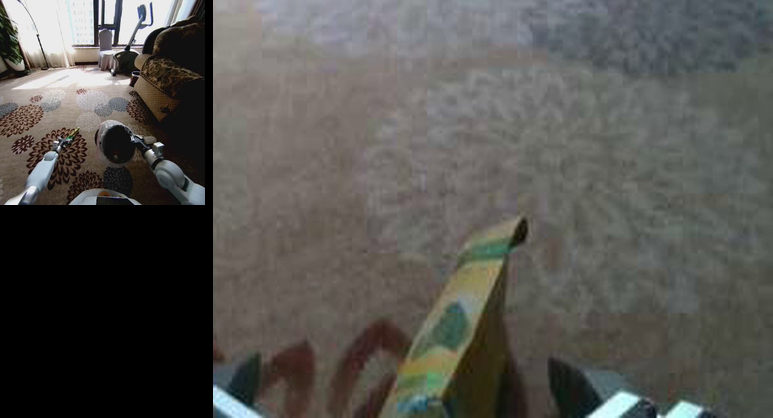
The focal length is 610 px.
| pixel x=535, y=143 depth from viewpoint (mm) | 561 |
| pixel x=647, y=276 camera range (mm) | 438 |
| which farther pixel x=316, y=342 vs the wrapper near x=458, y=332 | pixel x=316, y=342 |
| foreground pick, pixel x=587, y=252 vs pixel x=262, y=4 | pixel x=587, y=252 |
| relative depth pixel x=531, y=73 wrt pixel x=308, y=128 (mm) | 88 |
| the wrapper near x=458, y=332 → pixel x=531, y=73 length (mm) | 385 |
